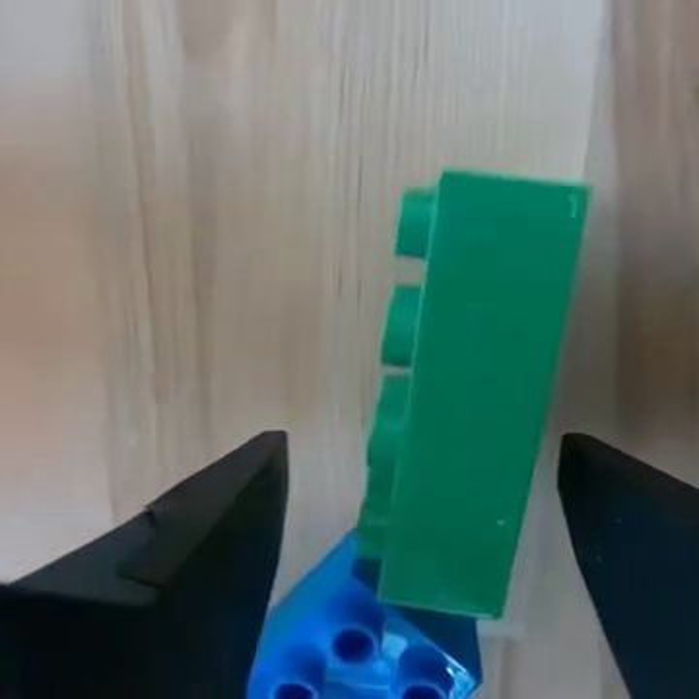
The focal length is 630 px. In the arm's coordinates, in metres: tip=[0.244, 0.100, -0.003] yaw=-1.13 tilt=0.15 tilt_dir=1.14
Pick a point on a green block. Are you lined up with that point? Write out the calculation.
Green block: at (474, 389)
Going straight down, the gripper lands at: (435, 464)
Error right in the image ≈ 0.005 m
Error up in the image ≈ 0.020 m
Image right, in the arm's axes = (cos(yaw), sin(yaw)) = (cos(-1.13), sin(-1.13)) = (0.427, -0.904)
Image up, in the arm's axes = (-sin(yaw), cos(yaw)) = (0.904, 0.427)
Move = error right × image right + error up × image up = 0.005 × (0.427, -0.904) + 0.020 × (0.904, 0.427) = (0.020, 0.004) m
Target = tip + move = (0.244, 0.100) + (0.020, 0.004) = (0.264, 0.104) m
Length of the move = √(0.020² + 0.004²) = 0.02040 m
Lined up (within 0.02 m)? 0.02040 ≥ 0.02, so no
